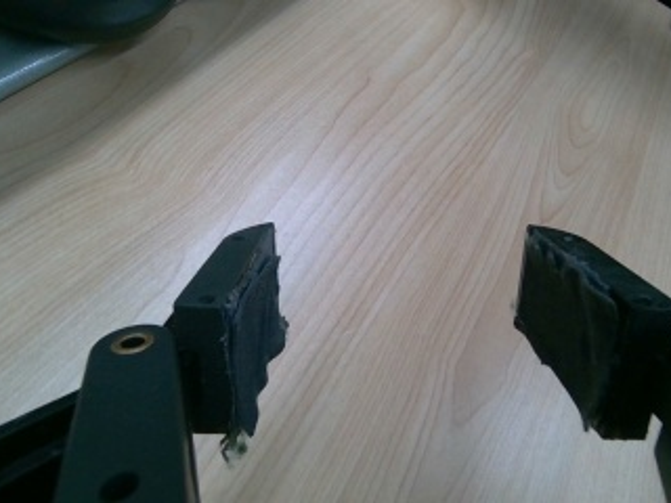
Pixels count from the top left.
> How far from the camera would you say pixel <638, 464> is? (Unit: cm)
The depth is 19.2 centimeters.
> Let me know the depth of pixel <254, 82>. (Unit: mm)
Maybe 245 millimeters.
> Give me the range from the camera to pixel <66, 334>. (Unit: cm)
I'd estimate 16.4 centimeters.
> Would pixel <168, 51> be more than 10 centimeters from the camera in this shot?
Yes.
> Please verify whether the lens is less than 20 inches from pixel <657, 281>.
Yes.
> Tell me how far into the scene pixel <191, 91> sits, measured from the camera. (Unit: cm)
23.2 centimeters or so.
